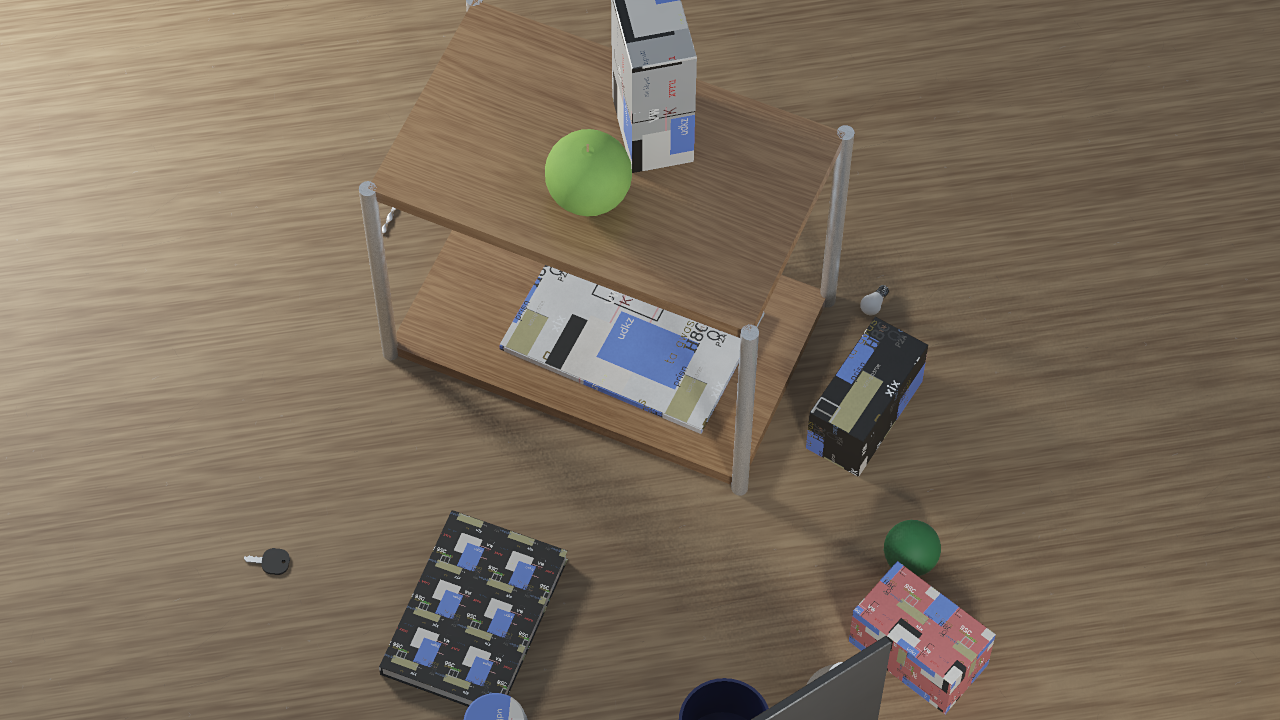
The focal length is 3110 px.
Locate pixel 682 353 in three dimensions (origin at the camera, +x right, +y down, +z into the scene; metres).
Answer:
(0.044, -0.007, 3.186)

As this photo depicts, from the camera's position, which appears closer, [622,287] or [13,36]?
[622,287]

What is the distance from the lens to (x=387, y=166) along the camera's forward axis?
9.674 feet

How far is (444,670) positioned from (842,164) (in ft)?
2.050

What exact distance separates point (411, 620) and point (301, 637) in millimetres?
111

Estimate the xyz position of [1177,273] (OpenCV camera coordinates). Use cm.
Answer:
(56.5, -9.1, 326.4)

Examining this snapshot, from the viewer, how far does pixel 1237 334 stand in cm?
322.9

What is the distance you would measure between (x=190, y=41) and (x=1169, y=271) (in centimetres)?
108.9

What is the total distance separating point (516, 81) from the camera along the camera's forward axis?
9.829ft

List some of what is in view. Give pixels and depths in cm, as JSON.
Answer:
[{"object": "ball", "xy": [913, 546], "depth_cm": 305.0}]

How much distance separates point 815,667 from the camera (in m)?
3.047

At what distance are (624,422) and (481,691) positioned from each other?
32.7cm

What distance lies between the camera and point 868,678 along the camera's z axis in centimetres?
261.6

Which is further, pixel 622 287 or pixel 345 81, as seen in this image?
pixel 345 81

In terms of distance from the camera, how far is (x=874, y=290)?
3254 millimetres

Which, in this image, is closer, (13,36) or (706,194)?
(706,194)

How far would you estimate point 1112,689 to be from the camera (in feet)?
9.960

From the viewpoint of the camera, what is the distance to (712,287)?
288.5cm
